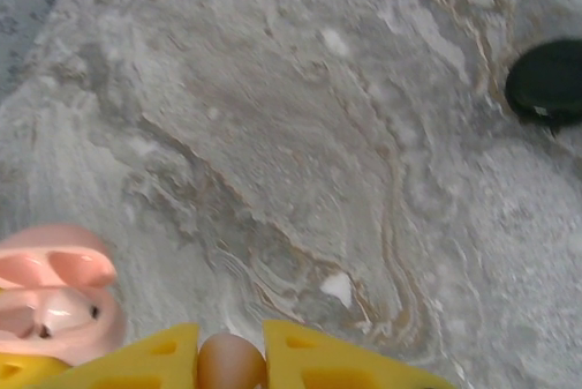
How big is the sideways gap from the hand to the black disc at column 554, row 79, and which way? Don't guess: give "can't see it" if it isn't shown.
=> 17.1 cm right
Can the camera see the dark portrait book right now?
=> No
